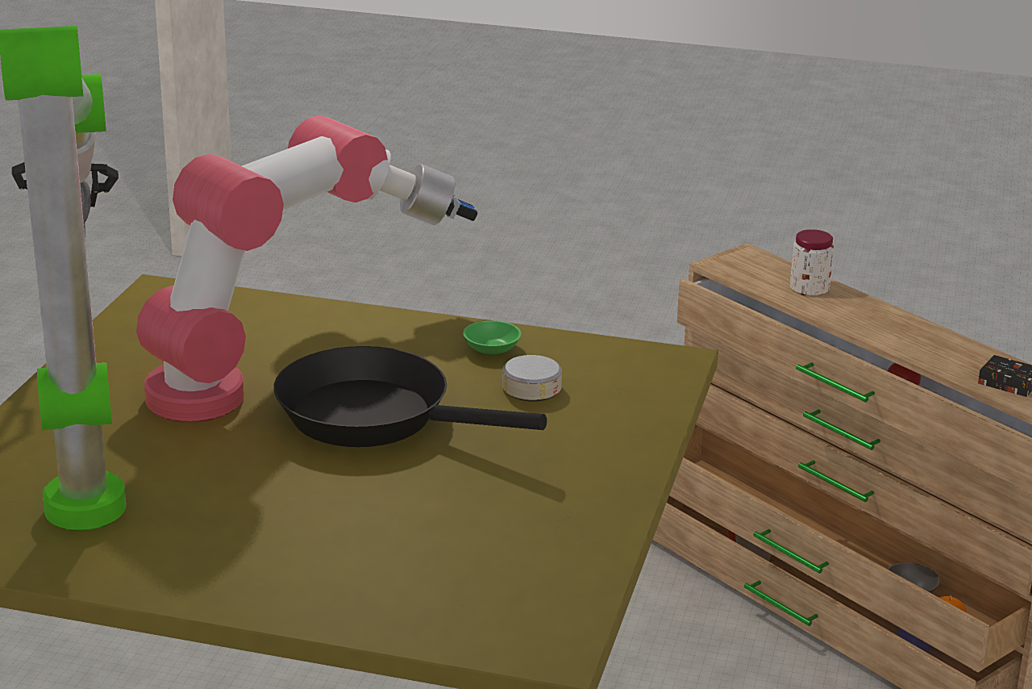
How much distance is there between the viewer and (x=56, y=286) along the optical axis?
2.189 m

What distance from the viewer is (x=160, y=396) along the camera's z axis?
2.591 meters

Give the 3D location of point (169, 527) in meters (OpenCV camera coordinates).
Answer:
(-0.433, 0.228, 2.354)

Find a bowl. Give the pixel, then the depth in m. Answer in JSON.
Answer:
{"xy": [492, 336], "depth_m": 2.839}

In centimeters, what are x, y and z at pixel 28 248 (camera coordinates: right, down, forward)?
(-136.2, -26.7, 525.9)

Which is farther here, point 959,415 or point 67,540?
point 959,415

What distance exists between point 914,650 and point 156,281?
4.995 feet

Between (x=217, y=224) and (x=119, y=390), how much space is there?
323mm

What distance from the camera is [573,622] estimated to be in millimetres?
2186

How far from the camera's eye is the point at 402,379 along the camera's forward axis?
2697mm

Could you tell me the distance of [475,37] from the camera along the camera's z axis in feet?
23.299

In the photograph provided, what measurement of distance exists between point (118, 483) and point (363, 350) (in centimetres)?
46.8

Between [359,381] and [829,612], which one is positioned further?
[829,612]

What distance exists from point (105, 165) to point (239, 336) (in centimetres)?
32.8

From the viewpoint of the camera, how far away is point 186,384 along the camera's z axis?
259.9cm

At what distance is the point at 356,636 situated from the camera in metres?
2.152

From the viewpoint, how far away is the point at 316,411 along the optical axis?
8.603 feet

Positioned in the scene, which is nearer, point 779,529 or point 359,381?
point 359,381
